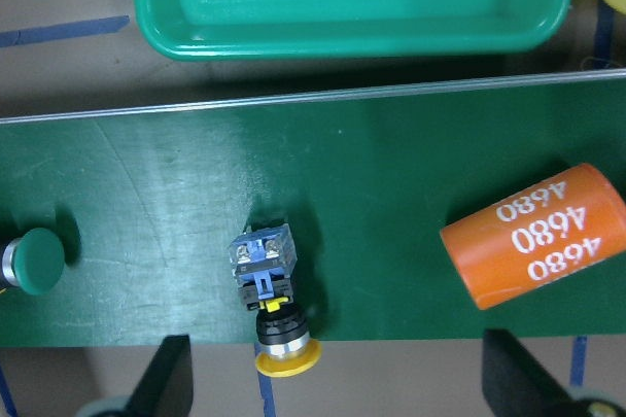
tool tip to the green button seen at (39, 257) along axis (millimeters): 116
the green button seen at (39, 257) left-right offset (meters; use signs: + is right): -0.162
